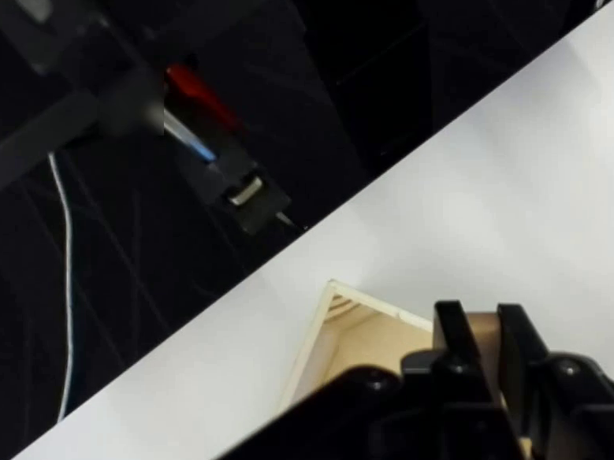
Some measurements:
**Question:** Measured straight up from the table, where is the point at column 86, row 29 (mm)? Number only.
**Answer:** 187

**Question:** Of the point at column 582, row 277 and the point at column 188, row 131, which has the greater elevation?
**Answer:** point at column 188, row 131

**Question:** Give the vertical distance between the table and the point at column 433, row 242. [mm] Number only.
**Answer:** 0

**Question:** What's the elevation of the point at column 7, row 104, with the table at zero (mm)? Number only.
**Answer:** 148

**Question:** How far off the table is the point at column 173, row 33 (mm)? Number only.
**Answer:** 149

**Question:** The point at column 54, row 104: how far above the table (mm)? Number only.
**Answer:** 148

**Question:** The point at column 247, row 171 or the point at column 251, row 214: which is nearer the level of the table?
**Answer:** point at column 251, row 214

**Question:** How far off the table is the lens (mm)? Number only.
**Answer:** 290

